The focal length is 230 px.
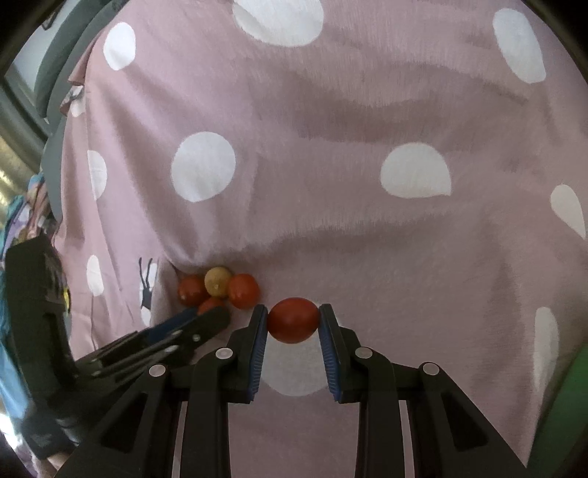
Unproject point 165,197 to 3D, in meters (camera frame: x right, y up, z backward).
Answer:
(-0.123, 0.053, -0.191)

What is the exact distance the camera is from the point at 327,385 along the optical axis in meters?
0.133

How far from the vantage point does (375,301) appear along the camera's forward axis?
0.484ft

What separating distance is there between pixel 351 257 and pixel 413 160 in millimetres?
106

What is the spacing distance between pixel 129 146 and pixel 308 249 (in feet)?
0.703

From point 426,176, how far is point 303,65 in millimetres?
137

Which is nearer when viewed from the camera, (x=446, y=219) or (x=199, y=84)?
(x=446, y=219)

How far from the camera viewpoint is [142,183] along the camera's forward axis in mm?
181

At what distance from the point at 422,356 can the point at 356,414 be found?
5.7cm

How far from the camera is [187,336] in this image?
12.1 cm

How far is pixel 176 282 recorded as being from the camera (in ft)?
0.643

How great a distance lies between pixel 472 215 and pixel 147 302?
0.321m

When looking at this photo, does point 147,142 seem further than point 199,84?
Yes

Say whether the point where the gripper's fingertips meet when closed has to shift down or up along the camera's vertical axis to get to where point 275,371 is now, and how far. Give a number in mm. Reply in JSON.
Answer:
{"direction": "down", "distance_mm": 51}

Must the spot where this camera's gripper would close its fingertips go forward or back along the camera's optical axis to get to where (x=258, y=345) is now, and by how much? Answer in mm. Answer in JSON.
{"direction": "back", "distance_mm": 41}

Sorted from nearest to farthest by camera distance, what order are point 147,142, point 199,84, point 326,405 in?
point 326,405 → point 199,84 → point 147,142

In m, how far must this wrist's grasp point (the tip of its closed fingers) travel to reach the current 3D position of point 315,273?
0.050

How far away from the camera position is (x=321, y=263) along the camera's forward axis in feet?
0.558

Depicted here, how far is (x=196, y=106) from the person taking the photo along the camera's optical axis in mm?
170

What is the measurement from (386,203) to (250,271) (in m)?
0.122

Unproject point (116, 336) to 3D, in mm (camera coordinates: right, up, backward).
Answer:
(-251, -121, -234)

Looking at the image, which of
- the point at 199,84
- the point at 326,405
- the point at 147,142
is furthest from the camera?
the point at 147,142

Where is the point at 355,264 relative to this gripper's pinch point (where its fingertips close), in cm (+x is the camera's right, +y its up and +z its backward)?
(4.4, 2.7, -3.1)

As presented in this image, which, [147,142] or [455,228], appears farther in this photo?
[147,142]

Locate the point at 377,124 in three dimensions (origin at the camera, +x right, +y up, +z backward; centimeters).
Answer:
(7.0, 10.5, -15.7)

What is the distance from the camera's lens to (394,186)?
0.574ft

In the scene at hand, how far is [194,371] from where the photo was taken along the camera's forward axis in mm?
65
